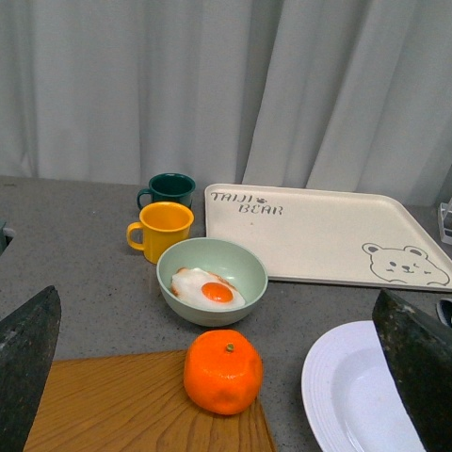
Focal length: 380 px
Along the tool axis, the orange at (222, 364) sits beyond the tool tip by 15 cm.
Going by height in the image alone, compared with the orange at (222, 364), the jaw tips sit higher.
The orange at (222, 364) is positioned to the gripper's right.
